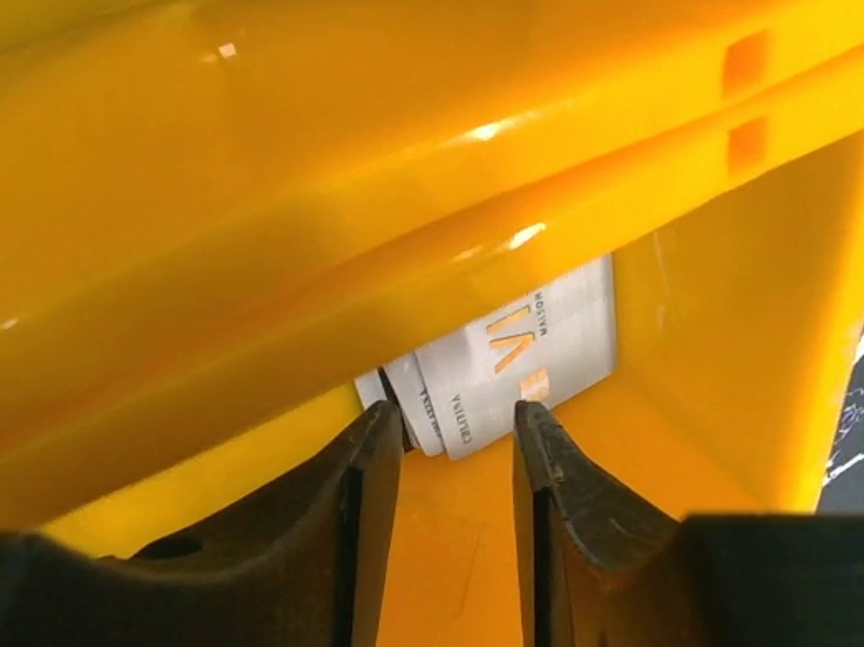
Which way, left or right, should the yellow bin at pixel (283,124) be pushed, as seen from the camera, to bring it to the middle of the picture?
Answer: right
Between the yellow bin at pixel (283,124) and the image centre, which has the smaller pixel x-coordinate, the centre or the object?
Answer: the object
